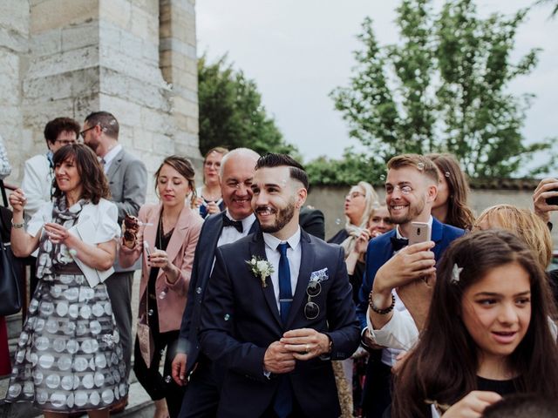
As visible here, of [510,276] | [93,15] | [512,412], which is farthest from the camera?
[93,15]

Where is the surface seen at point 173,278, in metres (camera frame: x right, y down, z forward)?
(-0.74, 0.49, 3.48)

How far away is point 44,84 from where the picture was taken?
229 inches

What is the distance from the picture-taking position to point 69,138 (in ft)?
14.6

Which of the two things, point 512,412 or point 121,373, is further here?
point 121,373

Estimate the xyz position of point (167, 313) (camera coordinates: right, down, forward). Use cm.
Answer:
(-82, 78, 364)

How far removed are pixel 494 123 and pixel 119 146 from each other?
16.3 metres

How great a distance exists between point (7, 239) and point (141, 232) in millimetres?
1077

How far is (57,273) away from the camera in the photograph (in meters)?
3.48

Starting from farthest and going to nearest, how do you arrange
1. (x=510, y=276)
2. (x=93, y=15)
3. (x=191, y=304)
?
(x=93, y=15) → (x=191, y=304) → (x=510, y=276)

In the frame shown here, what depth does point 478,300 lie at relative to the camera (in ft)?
5.79

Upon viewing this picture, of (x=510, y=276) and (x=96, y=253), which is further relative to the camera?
(x=96, y=253)

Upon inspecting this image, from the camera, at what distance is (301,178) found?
2785 mm

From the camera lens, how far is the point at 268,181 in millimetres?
2666

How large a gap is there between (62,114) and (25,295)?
2.20 m

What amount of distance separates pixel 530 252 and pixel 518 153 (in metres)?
18.5

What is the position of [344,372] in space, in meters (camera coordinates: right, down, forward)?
(0.66, 1.63, 4.92)

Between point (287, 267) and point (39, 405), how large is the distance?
2009mm

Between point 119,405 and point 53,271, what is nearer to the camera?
point 53,271

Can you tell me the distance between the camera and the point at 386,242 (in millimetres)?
2947

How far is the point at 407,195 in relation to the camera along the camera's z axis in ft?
9.12

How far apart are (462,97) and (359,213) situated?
14731 millimetres

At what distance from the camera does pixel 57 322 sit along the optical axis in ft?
11.0
